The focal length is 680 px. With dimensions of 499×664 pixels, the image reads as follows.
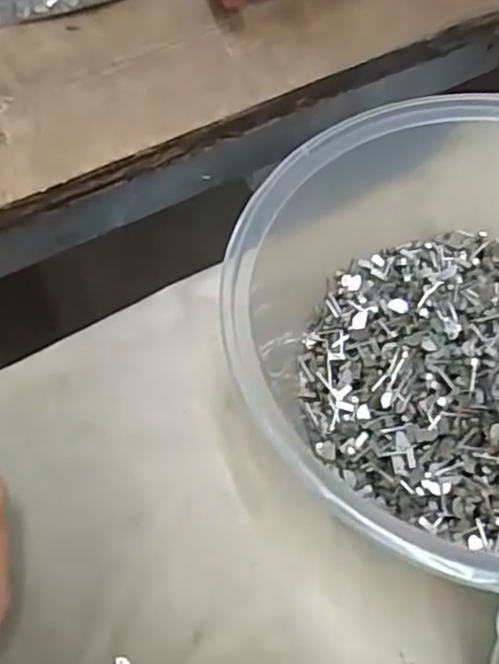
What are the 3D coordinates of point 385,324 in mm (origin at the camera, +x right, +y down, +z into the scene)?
(44, -3, 220)

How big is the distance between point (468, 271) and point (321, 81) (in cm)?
10.7

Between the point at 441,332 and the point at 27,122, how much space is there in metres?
0.183

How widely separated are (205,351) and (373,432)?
69mm

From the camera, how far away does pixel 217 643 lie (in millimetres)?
201

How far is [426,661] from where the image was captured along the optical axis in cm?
19.7

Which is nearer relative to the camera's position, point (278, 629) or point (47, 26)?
point (278, 629)

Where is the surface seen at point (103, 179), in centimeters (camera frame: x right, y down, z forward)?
(-5.8, -6.1, 26.4)

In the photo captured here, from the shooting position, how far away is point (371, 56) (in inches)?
10.92

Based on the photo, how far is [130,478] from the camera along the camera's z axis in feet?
0.739

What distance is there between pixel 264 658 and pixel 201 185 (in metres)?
0.207

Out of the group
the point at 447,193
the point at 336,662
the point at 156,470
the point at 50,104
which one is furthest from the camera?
the point at 447,193

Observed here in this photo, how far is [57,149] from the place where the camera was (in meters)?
0.262

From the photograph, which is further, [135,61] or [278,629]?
[135,61]

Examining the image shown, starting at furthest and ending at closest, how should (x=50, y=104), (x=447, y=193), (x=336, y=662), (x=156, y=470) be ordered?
(x=447, y=193), (x=50, y=104), (x=156, y=470), (x=336, y=662)

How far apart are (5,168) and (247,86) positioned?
102 mm

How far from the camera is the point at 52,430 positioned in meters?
0.236

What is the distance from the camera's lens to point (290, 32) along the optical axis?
0.292 metres

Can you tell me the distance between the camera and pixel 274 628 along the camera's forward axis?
20.2 centimetres

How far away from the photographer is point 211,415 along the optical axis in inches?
9.27

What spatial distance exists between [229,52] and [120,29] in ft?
0.174

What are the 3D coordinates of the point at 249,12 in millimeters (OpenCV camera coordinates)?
(0, -146, 299)

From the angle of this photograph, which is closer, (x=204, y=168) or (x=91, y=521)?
(x=91, y=521)
